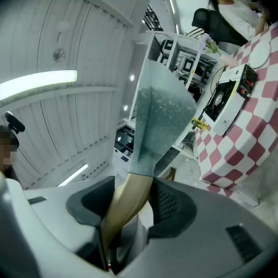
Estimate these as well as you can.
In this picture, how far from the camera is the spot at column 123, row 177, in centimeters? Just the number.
384.9

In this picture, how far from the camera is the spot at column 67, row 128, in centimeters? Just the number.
147.7

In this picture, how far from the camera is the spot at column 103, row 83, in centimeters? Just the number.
174.7

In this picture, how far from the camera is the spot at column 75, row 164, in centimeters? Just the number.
202.8

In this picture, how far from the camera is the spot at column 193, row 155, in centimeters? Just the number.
158.0

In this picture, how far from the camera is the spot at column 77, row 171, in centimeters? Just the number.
202.3

